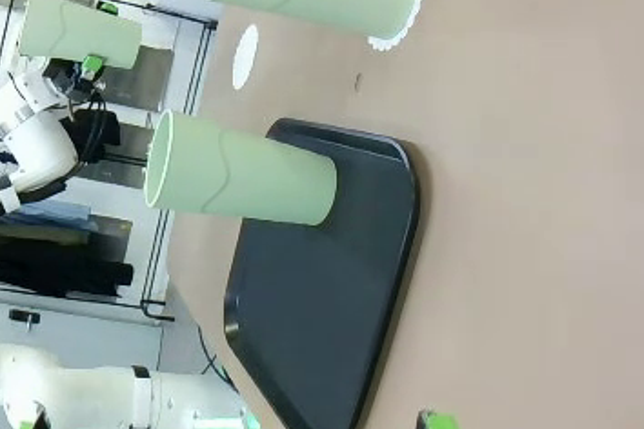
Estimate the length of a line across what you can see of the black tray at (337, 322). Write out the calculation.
Physical span ≈ 26.5 cm
Edge pixels: (281, 421), (356, 132)
Span in the image = √((356 − 281)² + (421 − 132)²) = 299 px
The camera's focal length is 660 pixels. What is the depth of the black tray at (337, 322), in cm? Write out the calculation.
Depth = focal length × physical span / span in the image = 660 × 26.5 / 299 = 58.5 cm
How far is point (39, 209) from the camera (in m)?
4.121
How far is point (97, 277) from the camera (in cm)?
426.4
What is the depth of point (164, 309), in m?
4.504
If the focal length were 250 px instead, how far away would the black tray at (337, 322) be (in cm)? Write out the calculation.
Depth = focal length × physical span / span in the image = 250 × 26.5 / 299 = 22.2 cm
